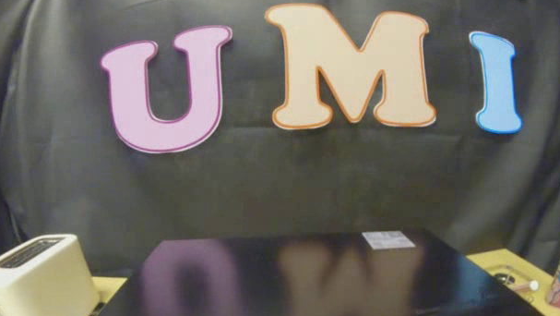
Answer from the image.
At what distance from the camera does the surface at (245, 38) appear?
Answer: 54.6 centimetres
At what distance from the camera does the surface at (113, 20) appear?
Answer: 56.1 centimetres
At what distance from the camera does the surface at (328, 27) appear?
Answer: 54.8 centimetres
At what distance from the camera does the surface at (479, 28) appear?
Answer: 59.0 centimetres
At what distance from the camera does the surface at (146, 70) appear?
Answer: 56.2 centimetres
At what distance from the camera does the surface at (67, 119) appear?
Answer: 56.7 centimetres
